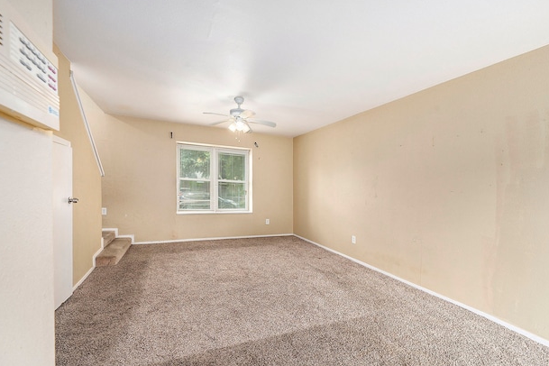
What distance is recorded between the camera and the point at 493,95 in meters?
2.15

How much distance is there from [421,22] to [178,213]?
457cm

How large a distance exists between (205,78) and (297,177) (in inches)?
128

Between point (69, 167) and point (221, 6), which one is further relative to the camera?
point (69, 167)

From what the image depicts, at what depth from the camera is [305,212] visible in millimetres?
5104

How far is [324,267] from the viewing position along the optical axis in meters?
3.40

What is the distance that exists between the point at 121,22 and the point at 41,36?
1.25m

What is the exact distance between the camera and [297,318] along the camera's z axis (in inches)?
80.9

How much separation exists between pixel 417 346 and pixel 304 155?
3917 mm

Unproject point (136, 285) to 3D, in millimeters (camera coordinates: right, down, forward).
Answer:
(-1589, 1181, 2657)

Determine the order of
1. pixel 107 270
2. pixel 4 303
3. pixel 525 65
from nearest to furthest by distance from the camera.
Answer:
pixel 4 303 → pixel 525 65 → pixel 107 270

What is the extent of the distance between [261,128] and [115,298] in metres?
3.62

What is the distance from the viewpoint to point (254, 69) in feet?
7.91

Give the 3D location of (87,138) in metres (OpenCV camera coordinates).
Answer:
(-2.35, -0.56, 2.94)

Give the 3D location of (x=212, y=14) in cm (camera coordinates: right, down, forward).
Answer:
(-45, -121, 168)

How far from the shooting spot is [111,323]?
6.36 ft

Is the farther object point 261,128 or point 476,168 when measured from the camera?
point 261,128

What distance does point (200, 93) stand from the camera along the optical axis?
120 inches

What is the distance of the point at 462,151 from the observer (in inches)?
92.9

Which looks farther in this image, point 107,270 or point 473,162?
point 107,270

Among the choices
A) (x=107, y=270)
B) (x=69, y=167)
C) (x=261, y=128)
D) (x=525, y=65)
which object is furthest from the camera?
(x=261, y=128)

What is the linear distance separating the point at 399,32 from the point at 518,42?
39.3 inches

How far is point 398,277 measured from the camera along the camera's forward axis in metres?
2.98
